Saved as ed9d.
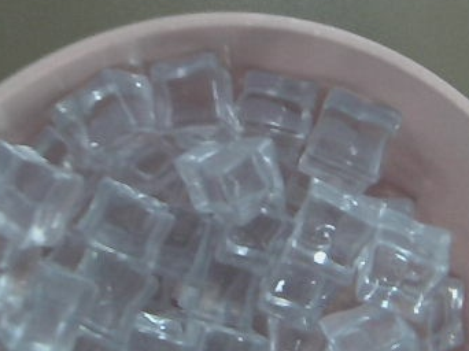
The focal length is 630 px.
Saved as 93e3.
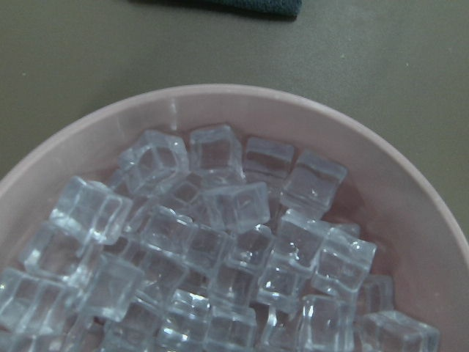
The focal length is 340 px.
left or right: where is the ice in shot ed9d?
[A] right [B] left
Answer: [A]
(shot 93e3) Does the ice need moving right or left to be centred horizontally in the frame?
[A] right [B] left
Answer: [A]
